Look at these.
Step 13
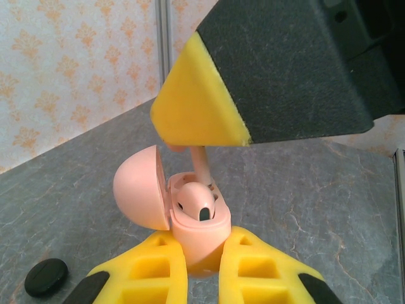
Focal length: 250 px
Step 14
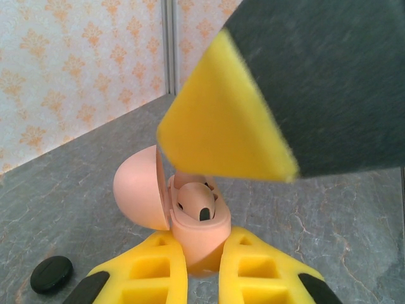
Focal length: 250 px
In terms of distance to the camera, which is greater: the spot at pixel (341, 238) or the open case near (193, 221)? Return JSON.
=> {"result": "spot at pixel (341, 238)"}
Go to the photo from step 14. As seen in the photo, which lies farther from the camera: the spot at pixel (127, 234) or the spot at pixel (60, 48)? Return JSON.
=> {"result": "spot at pixel (60, 48)"}
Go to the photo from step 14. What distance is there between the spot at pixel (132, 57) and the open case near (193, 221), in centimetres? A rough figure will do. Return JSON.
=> {"result_cm": 75}
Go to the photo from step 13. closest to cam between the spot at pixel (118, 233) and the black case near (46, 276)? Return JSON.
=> {"result": "black case near (46, 276)"}
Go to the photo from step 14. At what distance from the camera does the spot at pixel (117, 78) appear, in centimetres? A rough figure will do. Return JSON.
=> {"result_cm": 72}
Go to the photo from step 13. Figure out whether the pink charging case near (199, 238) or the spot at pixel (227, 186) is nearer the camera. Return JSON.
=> {"result": "pink charging case near (199, 238)"}
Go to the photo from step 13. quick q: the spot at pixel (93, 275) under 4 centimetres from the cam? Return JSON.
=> {"result": false}
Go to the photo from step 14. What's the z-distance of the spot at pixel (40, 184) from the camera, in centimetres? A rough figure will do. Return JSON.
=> {"result_cm": 49}
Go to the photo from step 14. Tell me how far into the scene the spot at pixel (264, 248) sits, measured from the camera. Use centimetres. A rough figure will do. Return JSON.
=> {"result_cm": 7}
